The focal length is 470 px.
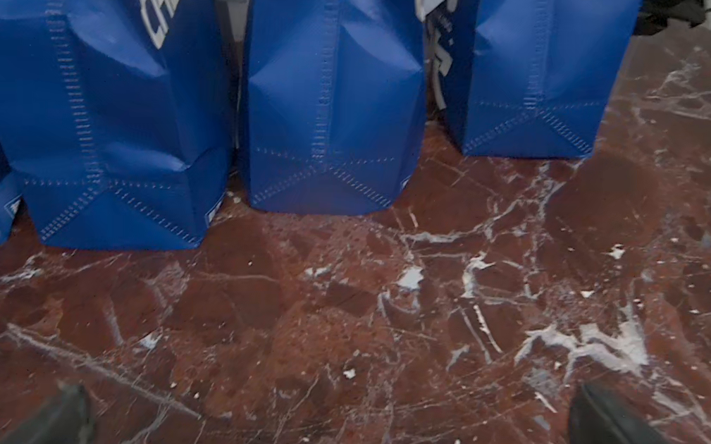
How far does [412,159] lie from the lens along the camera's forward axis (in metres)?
0.363

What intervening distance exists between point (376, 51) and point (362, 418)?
197 millimetres

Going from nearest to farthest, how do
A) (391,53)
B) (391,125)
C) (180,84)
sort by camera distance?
1. (180,84)
2. (391,53)
3. (391,125)

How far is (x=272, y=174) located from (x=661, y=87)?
0.460m

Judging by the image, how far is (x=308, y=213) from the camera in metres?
0.374

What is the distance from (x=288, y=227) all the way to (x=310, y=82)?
115 millimetres

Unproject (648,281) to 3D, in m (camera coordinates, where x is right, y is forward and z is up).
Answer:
(0.204, 0.355, -0.036)

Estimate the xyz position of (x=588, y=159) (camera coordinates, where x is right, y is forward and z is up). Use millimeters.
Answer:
(211, 442, 56)

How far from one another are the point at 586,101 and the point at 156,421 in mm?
373

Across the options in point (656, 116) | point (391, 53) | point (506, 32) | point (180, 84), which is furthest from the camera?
point (656, 116)

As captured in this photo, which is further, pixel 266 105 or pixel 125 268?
pixel 125 268

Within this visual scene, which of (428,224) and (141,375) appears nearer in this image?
(141,375)

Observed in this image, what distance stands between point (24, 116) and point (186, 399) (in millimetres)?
179

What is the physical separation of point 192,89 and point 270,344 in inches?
6.03

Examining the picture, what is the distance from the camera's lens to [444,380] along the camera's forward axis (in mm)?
297

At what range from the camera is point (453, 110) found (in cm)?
42.1

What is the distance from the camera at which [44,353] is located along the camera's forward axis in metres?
0.288

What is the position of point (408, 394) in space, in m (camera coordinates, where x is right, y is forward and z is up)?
(0.029, 0.290, -0.089)

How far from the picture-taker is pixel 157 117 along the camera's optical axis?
10.50 inches

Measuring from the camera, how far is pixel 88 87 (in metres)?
0.255

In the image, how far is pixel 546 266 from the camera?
35.7cm

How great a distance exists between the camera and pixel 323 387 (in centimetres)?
28.9

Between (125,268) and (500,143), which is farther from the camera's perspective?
(500,143)
